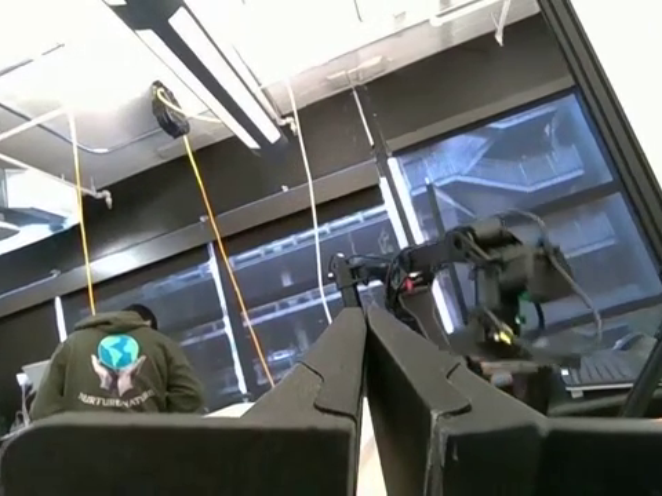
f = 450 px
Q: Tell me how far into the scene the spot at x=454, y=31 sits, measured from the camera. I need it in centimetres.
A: Roughly 321.2 centimetres from the viewpoint.
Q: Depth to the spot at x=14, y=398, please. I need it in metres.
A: Roughly 3.414 metres.
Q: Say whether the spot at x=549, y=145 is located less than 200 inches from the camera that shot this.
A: yep
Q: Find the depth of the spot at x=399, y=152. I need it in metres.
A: It's about 3.367 metres away.
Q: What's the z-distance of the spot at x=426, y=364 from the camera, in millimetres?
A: The depth is 74 millimetres.
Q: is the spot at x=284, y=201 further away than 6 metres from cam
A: nope
